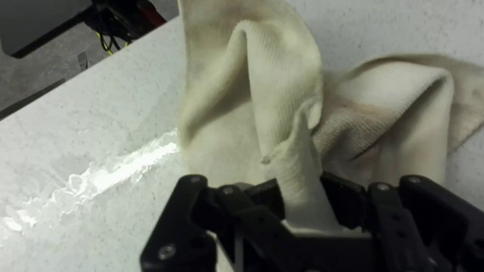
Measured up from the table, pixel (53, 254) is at 0.0 cm.
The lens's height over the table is 22.1 cm.
